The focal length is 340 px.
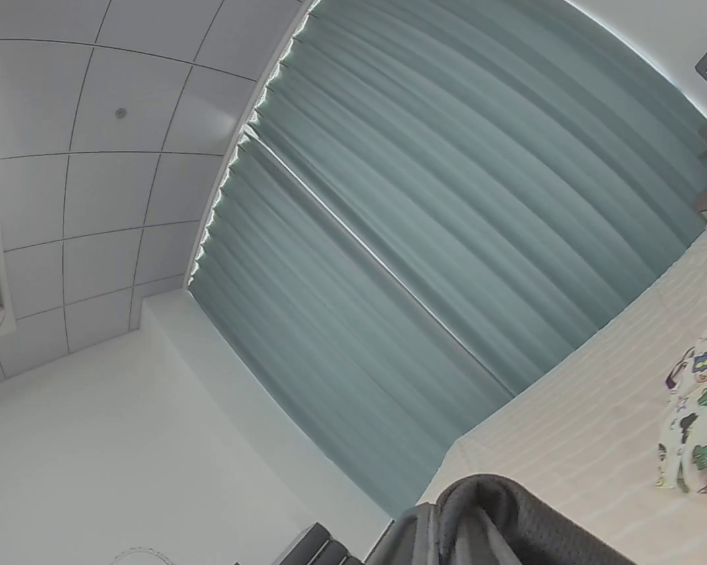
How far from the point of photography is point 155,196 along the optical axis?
7.832 feet

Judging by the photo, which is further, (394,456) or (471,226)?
(394,456)

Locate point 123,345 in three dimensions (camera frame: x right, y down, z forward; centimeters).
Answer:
(-214.1, 50.8, 291.6)

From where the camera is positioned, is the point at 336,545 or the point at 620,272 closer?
the point at 620,272

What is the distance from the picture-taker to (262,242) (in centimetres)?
257.5

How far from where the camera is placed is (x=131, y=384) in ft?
8.787

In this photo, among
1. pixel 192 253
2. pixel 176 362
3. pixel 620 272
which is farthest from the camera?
pixel 192 253

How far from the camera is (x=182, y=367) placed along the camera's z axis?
8.925ft

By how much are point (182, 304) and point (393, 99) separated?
2.514 m

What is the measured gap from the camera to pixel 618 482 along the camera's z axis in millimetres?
410

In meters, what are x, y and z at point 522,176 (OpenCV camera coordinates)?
(0.795, -0.539, 1.512)

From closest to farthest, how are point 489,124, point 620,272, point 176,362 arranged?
point 620,272 → point 489,124 → point 176,362

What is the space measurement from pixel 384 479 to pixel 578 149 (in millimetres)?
2541

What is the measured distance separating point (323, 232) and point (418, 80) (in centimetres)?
106.5

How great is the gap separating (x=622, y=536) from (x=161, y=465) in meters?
2.911

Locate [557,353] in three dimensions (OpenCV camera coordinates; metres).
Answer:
(1.048, 0.356, 1.533)

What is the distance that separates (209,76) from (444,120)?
59.17 inches

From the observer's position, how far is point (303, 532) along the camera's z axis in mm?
2222

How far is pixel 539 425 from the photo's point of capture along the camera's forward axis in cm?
91.2

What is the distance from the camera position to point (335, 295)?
2.274 meters

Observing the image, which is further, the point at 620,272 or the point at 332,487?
the point at 332,487

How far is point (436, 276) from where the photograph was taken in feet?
6.095

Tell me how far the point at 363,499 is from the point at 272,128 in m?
2.859
